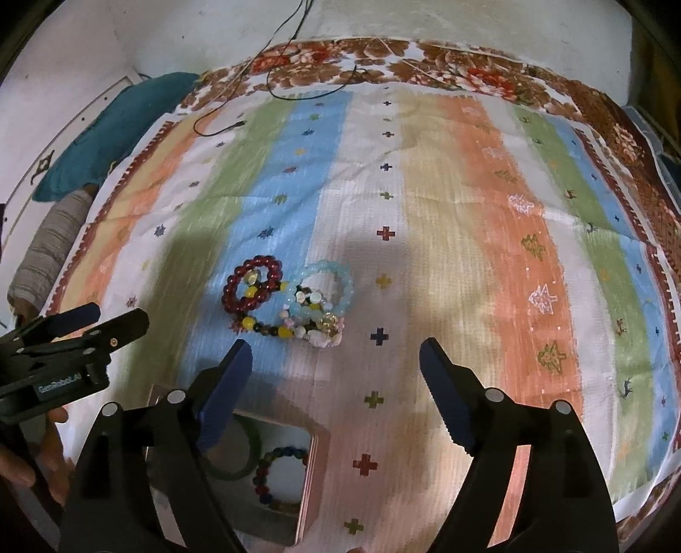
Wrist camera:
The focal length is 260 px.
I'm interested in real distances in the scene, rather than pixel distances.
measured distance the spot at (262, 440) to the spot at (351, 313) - 14.4 cm.
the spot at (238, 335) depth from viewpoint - 24.6 cm.
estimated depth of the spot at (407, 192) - 30.8 cm.
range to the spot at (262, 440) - 19.1 cm.
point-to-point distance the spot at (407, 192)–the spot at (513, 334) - 20.7 cm.
